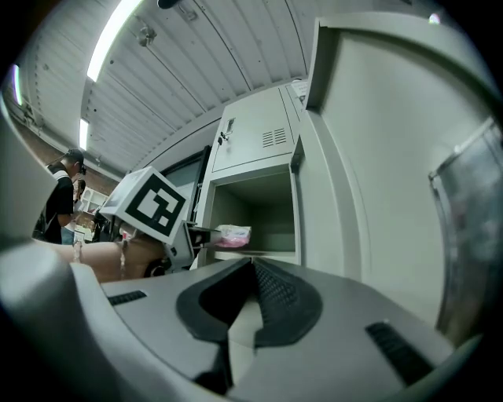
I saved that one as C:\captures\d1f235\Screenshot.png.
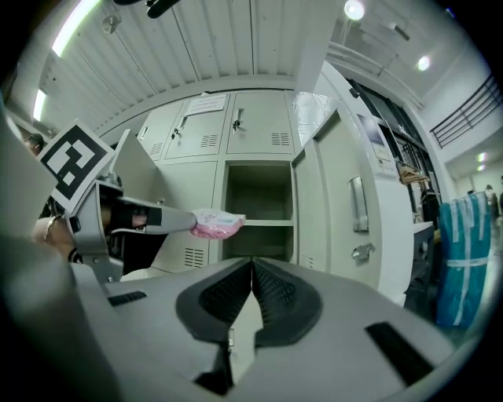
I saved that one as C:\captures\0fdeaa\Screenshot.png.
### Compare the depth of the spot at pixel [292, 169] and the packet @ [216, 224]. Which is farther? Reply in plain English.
the spot at pixel [292, 169]

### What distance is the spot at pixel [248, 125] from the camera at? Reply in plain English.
Somewhere near 45.6 cm.

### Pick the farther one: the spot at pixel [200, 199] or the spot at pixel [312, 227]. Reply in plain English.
The more distant is the spot at pixel [200, 199].

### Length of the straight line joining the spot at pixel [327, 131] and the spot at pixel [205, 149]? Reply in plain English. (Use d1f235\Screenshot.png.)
Straight line: 188.8 cm.

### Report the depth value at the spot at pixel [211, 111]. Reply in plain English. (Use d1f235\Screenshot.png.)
144.1 cm from the camera.

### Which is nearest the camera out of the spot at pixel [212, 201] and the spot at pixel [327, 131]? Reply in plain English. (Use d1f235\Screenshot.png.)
Should be the spot at pixel [327, 131].

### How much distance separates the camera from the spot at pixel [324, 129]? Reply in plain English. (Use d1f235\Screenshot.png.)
It's about 11.1 cm away.

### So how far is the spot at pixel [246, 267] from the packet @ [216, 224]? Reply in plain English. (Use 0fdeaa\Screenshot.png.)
Approximately 8.7 cm.

